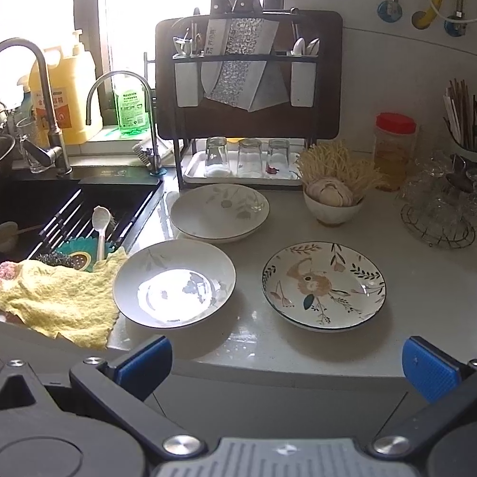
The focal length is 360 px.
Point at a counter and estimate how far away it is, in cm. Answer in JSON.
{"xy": [422, 267], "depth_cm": 60.0}
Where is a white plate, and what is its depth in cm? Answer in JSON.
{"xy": [175, 289], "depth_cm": 52.2}
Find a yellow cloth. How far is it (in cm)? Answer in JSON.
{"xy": [56, 303], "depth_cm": 46.9}
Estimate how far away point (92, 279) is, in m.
0.524
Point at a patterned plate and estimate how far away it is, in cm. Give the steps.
Pixel: (323, 286)
Edges: (261, 281), (386, 290)
Apparent span = sqrt((386 - 261)^2 + (290 - 281)^2) = 125 px
Real span: about 18.4 cm
Distance = focal length * real span / apparent span = 360 * 18.4 / 125 = 53.0 cm
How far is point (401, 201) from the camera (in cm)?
77.0
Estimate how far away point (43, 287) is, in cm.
47.8
